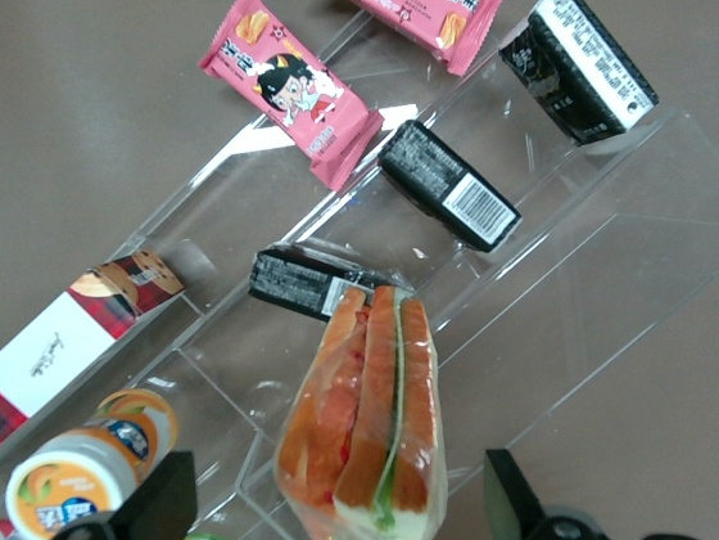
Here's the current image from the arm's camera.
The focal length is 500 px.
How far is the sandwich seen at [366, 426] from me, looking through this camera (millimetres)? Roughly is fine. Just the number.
160
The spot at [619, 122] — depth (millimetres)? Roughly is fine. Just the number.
238
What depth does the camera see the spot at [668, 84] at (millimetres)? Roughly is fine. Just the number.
363
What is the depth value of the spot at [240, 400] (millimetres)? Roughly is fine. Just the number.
404
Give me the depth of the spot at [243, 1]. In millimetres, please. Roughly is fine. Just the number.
314
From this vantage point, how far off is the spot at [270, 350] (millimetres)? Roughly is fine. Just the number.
398
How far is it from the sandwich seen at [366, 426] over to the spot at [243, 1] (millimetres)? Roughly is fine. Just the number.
278
